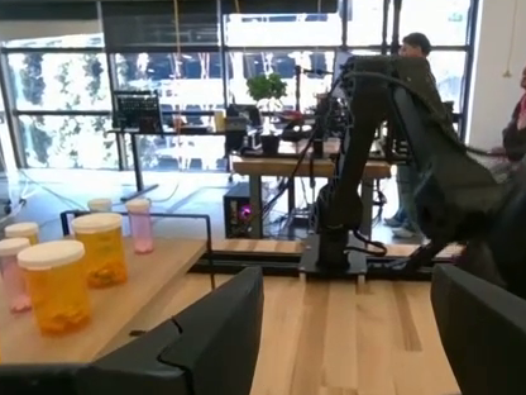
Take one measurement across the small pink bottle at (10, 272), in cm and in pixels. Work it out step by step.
Physical size ≈ 6.7 cm
Endpoints: (10, 238), (12, 311)
Size in the image = √((12 − 10)² + (311 − 238)²) = 73 px
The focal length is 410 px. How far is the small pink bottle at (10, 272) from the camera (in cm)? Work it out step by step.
Distance from the camera = focal length × physical size ÷ size in the image = 410 × 6.7 ÷ 73 = 37.6 cm
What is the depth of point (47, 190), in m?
4.096
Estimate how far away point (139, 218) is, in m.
0.483
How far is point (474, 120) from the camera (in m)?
4.512
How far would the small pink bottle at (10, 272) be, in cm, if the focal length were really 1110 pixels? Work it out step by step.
Distance from the camera = focal length × physical size ÷ size in the image = 1110 × 6.7 ÷ 73 = 101.9 cm
